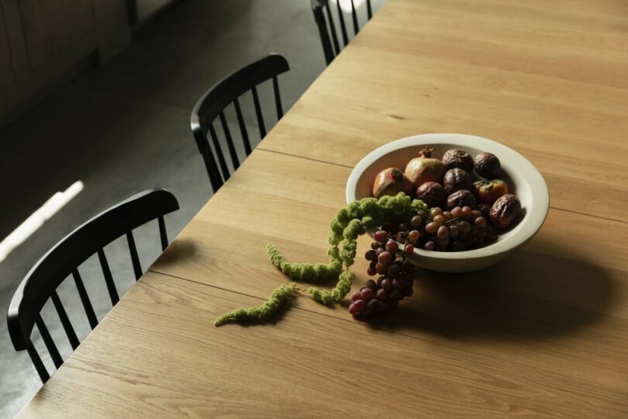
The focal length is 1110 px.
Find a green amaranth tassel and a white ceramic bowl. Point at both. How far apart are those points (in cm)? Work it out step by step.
Green amaranth tassel: pixel (338, 256), depth ≈ 181.3 cm
White ceramic bowl: pixel (474, 146), depth ≈ 193.4 cm
Offset in the image plane ≈ 30.4 cm
Depth offset = 193.4 - 181.3 = 12.1 cm
Total distance = sqrt(offset in the image plane^2 + depth offset^2) = sqrt(30.4^2 + 12.1^2) = 32.7 cm
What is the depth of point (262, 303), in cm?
177.3
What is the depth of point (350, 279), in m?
1.792
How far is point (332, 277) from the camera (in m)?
1.826
